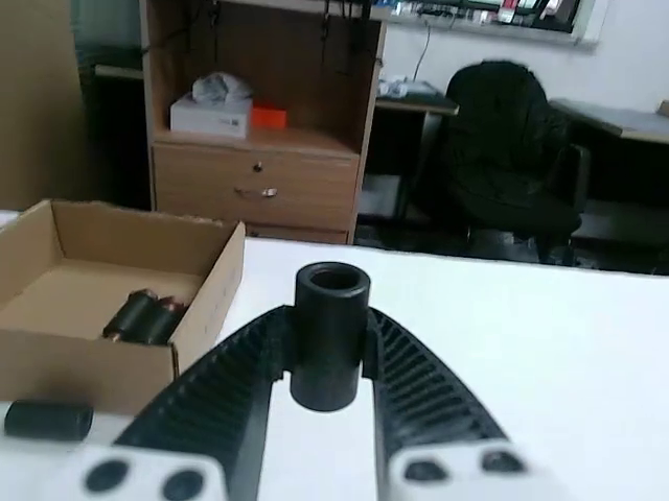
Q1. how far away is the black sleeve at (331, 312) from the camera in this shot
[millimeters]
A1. About 122 mm.

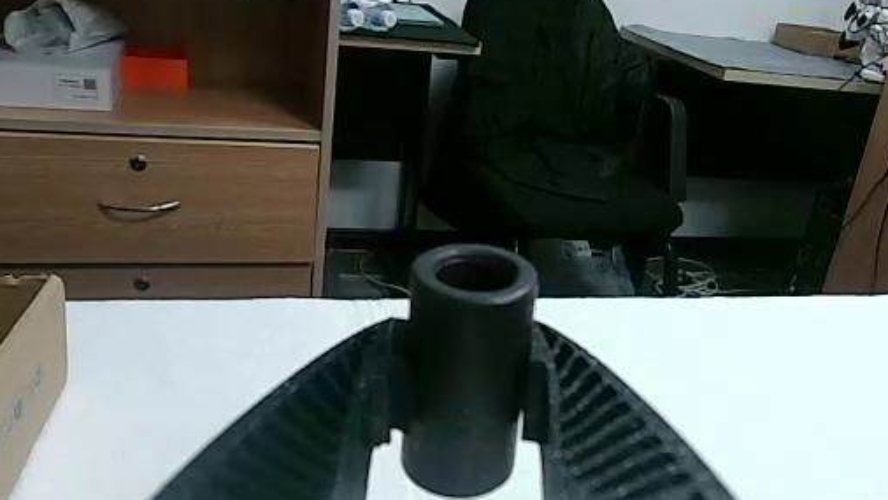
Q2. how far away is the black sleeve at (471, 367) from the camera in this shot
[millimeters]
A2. About 123 mm.

